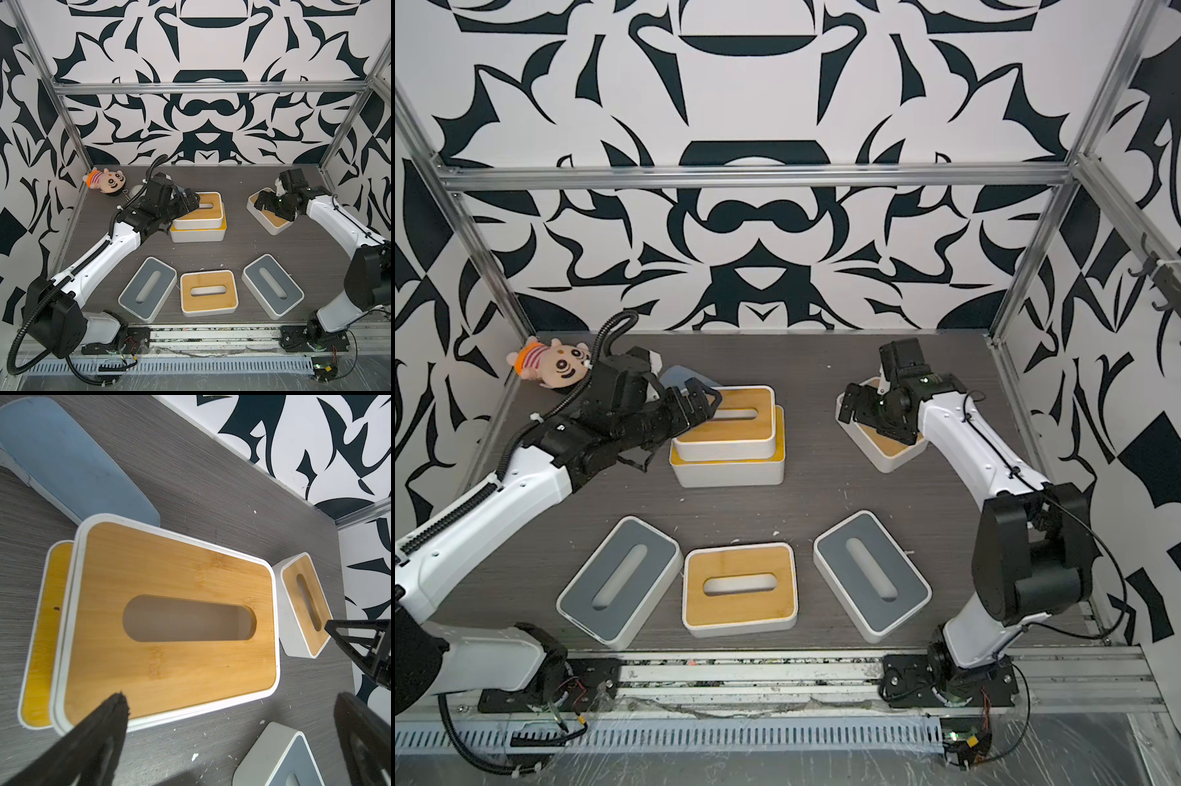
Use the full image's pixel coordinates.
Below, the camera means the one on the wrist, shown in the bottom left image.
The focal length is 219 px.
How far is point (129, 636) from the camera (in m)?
0.139
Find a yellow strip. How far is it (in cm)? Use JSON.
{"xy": [44, 632], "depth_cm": 15.8}
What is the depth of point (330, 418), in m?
0.451
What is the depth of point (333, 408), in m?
0.431
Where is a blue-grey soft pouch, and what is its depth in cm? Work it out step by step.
Location: (71, 459)
Opposite edges: (27, 485), (75, 420)
Apparent size = √((75 - 27)² + (485 - 420)²) = 81 px
True size ≈ 8.5 cm
Distance = focal length · true size / apparent size = 219 · 8.5 / 81 = 23.0 cm
